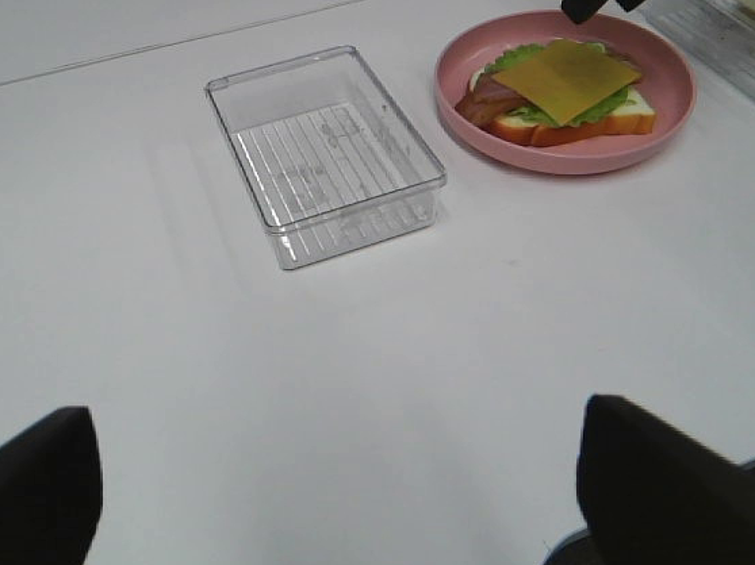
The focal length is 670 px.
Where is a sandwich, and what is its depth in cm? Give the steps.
Pixel: (564, 91)
Endpoints: (456, 105), (638, 81)
Apparent size = √((638 − 456)² + (105 − 81)²) = 184 px
Physical size ≈ 14.6 cm
Depth = focal length × physical size ÷ apparent size = 670 × 14.6 ÷ 184 = 53.2 cm
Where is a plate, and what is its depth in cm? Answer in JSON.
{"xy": [667, 85], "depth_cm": 56.2}
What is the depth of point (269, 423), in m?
0.40
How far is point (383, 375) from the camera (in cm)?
41.4
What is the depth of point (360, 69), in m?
0.56
